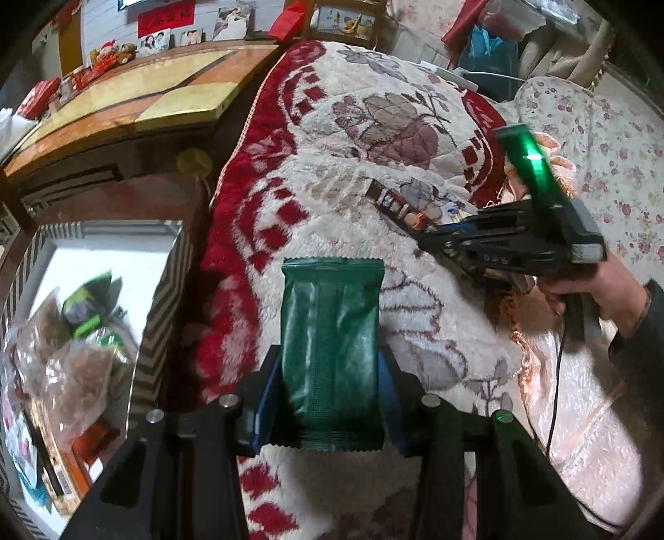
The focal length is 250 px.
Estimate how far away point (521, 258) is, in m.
0.145
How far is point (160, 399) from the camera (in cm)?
13.1
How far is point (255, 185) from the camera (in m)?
0.258
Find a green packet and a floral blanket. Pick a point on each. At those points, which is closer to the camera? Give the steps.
Green packet: at (330, 297), depth ≈ 11.8 cm
Floral blanket: at (340, 117), depth ≈ 31.3 cm
Comparison: 11.8 < 31.3
Closer to the camera: green packet
